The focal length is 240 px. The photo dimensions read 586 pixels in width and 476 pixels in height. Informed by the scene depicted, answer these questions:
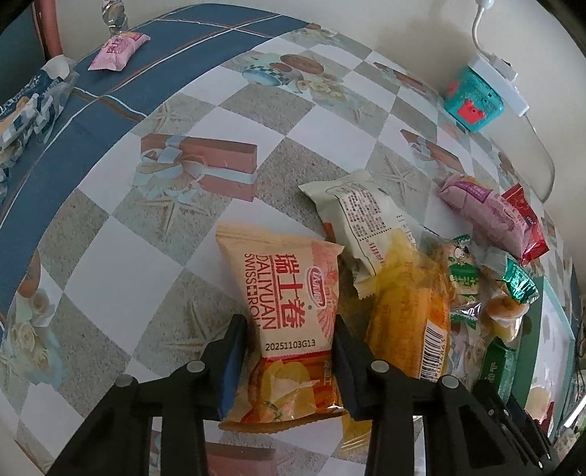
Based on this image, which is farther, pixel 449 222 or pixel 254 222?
pixel 449 222

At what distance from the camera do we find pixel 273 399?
8.2 cm

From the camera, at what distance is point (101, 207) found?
0.418 feet

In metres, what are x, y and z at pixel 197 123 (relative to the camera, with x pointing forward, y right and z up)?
(0.169, -0.075, 0.094)

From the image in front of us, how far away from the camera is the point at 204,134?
0.546ft

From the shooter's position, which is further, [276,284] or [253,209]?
[253,209]

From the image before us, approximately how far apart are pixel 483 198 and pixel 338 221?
147 millimetres

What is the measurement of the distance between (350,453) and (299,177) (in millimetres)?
193

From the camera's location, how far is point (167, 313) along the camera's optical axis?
11.7cm

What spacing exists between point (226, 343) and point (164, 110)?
0.194 metres

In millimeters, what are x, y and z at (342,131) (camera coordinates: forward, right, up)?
(200, 45, 96)

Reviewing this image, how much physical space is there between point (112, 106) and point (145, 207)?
0.138 metres

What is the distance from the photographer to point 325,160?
18.1 cm

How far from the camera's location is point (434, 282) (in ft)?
0.361

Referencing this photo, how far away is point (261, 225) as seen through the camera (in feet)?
0.489

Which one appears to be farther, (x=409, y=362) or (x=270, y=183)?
(x=270, y=183)

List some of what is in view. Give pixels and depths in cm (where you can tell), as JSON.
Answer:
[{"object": "tablecloth", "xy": [136, 264], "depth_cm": 12.2}, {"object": "pink sachet", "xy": [118, 51]}, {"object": "yellow barcode packet", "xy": [408, 316], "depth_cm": 10.1}, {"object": "cream packet", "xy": [361, 221], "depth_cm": 14.5}, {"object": "blue-white wrapped pack", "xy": [21, 110]}, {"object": "orange Swiss-roll packet", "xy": [294, 316], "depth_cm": 9.5}]

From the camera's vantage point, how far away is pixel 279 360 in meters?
0.086
